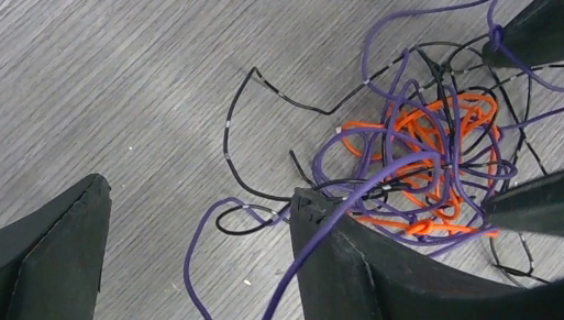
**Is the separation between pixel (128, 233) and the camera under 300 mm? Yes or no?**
yes

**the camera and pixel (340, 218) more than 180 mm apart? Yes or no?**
no

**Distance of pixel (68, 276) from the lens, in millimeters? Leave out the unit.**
100

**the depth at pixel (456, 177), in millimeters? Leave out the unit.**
222

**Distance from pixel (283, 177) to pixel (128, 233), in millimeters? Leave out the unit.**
73

